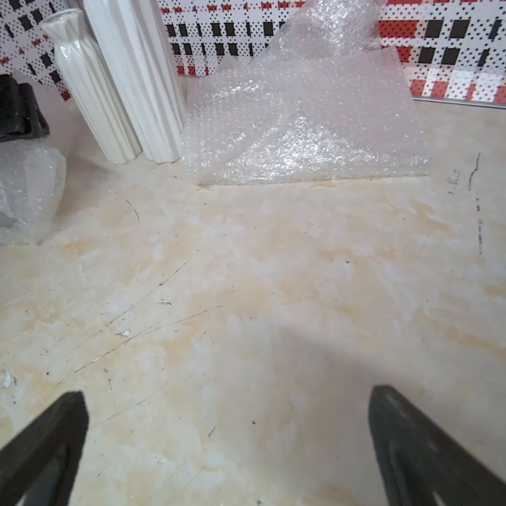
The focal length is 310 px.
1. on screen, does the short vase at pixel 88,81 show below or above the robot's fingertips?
The short vase at pixel 88,81 appears above the robot's fingertips in the 2D image.
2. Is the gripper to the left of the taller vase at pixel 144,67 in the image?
no
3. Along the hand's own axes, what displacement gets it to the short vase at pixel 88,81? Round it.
Roughly 18 cm to the left, 8 cm up and 37 cm forward.
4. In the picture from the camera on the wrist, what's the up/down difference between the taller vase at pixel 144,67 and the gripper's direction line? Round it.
Offset is 10 cm up.
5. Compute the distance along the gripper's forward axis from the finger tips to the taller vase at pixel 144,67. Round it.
35 cm in the pointing direction.
